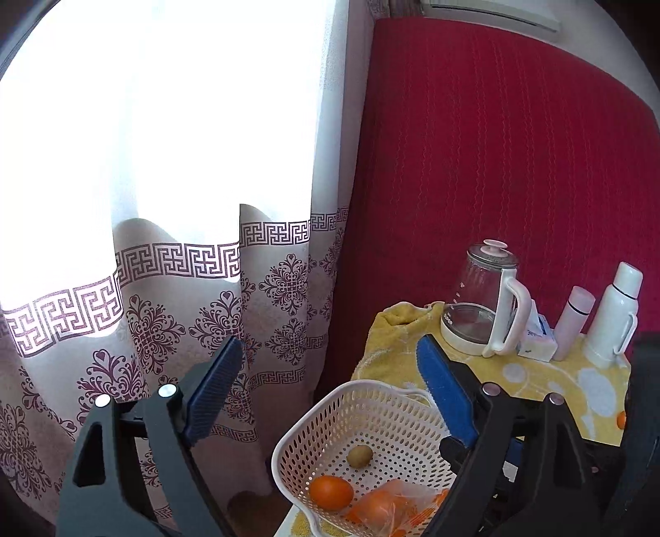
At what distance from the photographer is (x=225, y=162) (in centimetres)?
32.0

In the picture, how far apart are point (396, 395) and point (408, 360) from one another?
6.47 inches

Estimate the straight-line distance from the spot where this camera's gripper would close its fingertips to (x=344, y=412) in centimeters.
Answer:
17.8

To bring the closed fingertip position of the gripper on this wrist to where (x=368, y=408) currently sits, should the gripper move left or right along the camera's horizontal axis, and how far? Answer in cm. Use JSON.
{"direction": "right", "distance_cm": 4.8}

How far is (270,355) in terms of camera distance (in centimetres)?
62.5

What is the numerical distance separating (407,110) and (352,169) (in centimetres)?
33.7

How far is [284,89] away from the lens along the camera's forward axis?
1.539 feet

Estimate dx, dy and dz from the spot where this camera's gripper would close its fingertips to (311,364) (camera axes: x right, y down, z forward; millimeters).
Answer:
(-55, 295, 719)

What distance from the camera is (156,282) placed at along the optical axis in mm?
322

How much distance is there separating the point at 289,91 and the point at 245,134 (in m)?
0.177

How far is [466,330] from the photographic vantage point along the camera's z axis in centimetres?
42.1

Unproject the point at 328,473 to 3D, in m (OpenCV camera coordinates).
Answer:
(0.001, 0.215, 0.207)

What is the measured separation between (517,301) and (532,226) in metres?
0.575

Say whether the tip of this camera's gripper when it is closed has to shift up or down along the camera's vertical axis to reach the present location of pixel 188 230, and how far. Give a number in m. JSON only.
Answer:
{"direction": "up", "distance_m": 0.091}

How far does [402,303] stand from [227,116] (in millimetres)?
489

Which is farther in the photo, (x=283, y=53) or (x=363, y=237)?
(x=363, y=237)

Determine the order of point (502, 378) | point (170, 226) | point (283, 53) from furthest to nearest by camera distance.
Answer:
1. point (283, 53)
2. point (502, 378)
3. point (170, 226)

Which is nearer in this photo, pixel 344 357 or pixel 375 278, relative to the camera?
pixel 375 278

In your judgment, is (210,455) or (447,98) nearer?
(210,455)

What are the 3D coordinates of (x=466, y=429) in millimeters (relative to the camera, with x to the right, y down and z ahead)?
(47, 53, 63)

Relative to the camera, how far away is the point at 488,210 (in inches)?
28.76

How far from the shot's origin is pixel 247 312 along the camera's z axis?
563 millimetres

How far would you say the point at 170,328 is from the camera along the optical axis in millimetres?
354

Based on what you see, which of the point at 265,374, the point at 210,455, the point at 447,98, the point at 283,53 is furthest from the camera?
the point at 447,98

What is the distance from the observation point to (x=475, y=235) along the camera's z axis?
75.9cm

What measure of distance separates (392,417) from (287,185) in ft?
1.638

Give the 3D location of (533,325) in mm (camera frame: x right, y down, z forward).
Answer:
(439, 116, 401)
